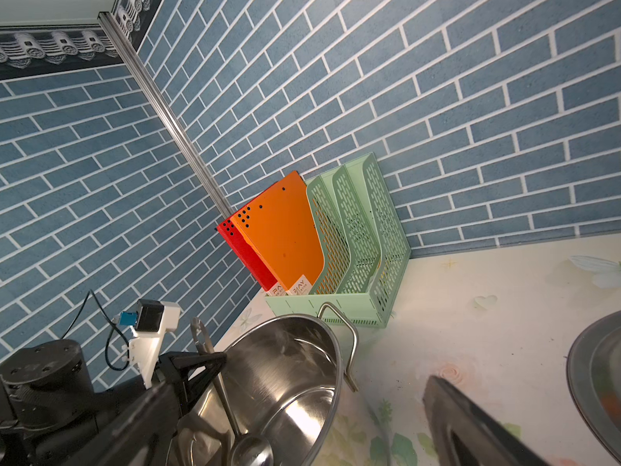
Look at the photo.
- The slim grey spoon at column 224, row 393 is how far from the camera?
- 38.9 centimeters.
- Between the spot at pixel column 112, row 406 and the spot at pixel column 483, row 349, which is at greater depth?
- The spot at pixel column 483, row 349.
- Say the depth of the spot at pixel column 63, row 77.
- 68.0 centimeters.
- What distance separates the spot at pixel column 225, row 100 from the camera?
- 76.2 centimeters.
- Looking at this photo, what's the depth of the spot at pixel column 469, row 381?
- 40.0 centimeters.
- Seen from the camera, which is farther off, the spot at pixel column 192, row 18 or the spot at pixel column 425, row 435?
- The spot at pixel column 192, row 18.
